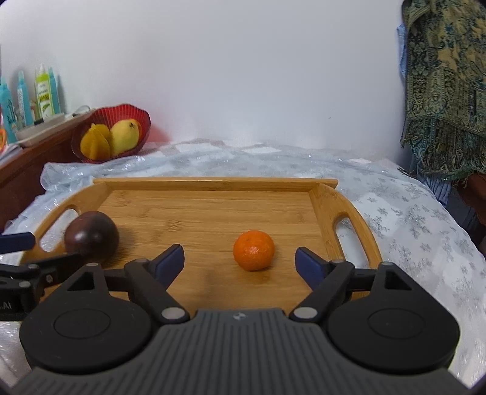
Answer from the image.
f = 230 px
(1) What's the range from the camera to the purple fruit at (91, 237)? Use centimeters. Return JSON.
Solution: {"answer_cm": 17.9}
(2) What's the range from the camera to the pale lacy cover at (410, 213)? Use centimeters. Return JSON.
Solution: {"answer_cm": 27.9}
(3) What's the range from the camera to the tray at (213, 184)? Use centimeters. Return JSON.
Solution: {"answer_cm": 31.2}
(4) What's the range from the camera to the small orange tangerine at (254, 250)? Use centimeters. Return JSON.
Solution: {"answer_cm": 18.8}
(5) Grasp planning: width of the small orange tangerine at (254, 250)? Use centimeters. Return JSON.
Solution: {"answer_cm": 3.8}
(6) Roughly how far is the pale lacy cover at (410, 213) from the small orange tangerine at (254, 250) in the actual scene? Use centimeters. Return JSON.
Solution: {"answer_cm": 27.0}
